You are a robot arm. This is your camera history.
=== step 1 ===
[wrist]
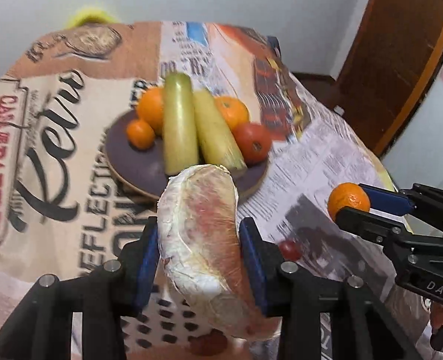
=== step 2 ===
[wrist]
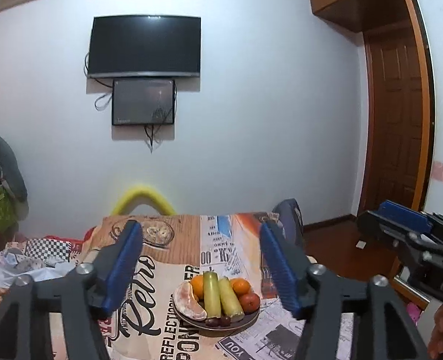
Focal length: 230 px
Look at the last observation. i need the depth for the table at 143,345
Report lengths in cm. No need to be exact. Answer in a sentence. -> The table at 143,345 lies at roughly 33 cm from the camera.
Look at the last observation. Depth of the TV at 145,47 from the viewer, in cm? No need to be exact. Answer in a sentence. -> The distance from the camera to the TV at 145,47 is 118 cm.
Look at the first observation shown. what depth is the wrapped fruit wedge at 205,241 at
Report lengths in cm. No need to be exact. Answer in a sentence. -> In camera coordinates, the wrapped fruit wedge at 205,241 has a depth of 10 cm.
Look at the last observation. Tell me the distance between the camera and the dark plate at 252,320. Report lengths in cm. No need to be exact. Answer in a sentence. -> The range from the camera to the dark plate at 252,320 is 41 cm.
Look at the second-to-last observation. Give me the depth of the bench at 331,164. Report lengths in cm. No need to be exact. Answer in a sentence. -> The image puts the bench at 331,164 at a depth of 31 cm.
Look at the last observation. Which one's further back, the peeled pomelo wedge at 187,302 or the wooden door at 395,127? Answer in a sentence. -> Of the peeled pomelo wedge at 187,302 and the wooden door at 395,127, the more distant from the viewpoint is the wooden door.
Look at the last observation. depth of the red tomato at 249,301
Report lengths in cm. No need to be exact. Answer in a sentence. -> The red tomato at 249,301 lies at roughly 44 cm from the camera.
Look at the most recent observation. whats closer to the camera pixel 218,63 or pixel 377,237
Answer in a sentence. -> Comparing how far pixel 218,63 and pixel 377,237 are from the camera, the nearer is pixel 377,237.
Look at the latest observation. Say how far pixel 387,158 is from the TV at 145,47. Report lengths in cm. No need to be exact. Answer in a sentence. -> The actual distance between pixel 387,158 and the TV at 145,47 is close to 222 cm.
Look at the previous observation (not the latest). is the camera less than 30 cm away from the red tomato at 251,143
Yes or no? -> yes
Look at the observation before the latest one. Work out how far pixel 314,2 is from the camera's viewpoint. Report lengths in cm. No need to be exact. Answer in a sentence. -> The distance from the camera to pixel 314,2 comes out to 122 cm.
